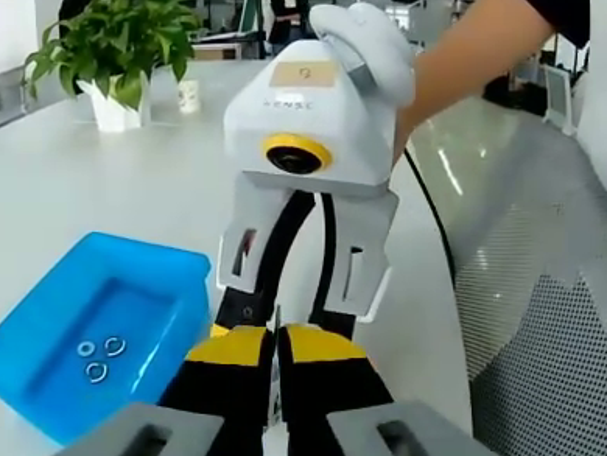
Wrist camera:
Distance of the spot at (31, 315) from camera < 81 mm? no
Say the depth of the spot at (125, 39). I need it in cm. around 42.2 cm
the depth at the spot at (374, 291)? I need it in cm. around 15.5 cm
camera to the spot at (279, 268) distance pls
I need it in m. around 0.178 m
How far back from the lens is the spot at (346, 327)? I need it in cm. around 15.6 cm
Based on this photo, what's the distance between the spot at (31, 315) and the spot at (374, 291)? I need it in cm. around 23.4 cm
